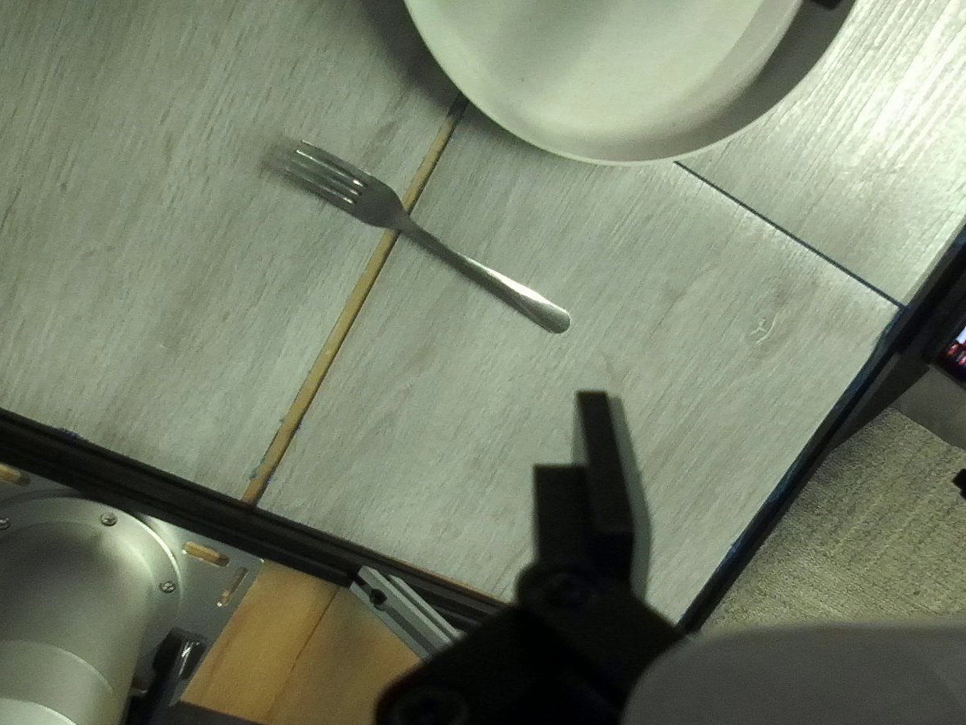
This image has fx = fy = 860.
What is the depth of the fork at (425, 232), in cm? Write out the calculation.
Actual size ≈ 17.9 cm
Edges: (288, 153), (570, 317)
Apparent size = √((570 − 288)² + (317 − 153)²) = 326 px
Distance = focal length × actual size ÷ apparent size = 860 × 17.9 ÷ 326 = 47.2 cm
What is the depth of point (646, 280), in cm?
51.1
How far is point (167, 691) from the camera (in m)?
0.53
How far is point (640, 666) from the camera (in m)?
0.09
